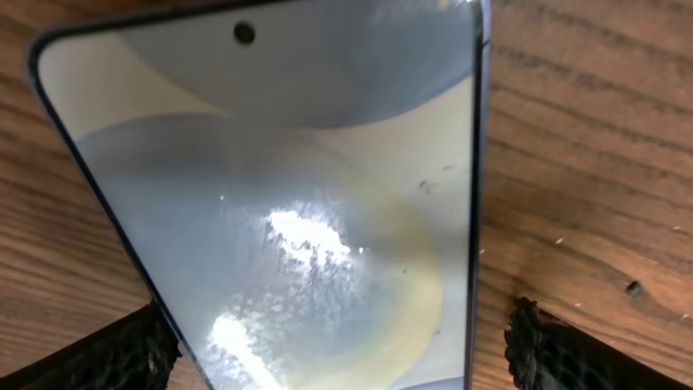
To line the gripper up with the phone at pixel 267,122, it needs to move 0.013 m left.
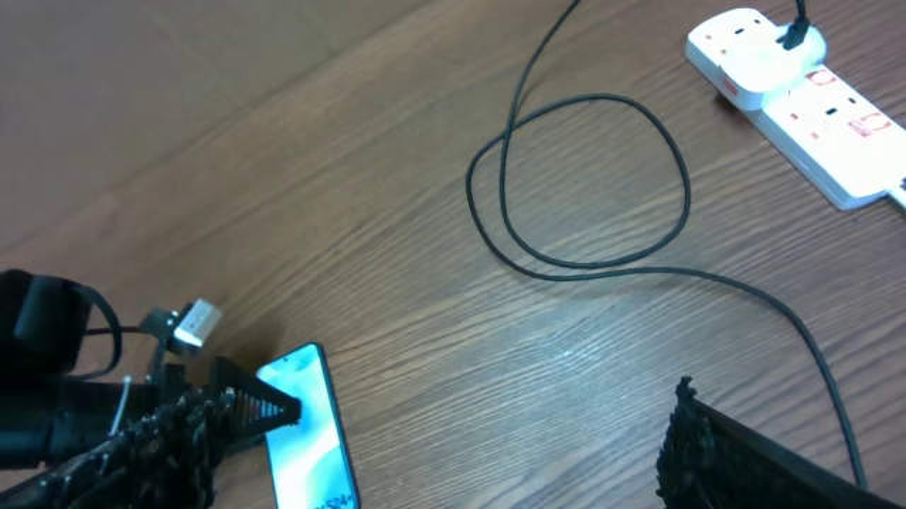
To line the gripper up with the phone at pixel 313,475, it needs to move 0.120 m left.
